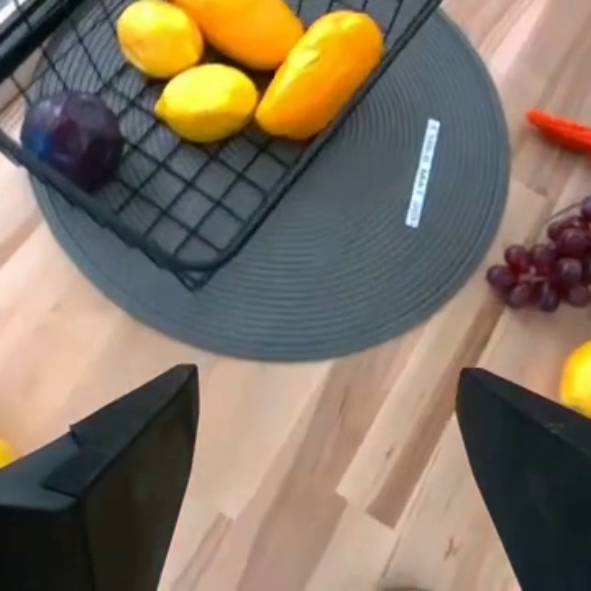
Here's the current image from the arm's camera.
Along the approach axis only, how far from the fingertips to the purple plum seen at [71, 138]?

about 24.7cm

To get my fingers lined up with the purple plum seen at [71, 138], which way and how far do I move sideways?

left 14.8cm

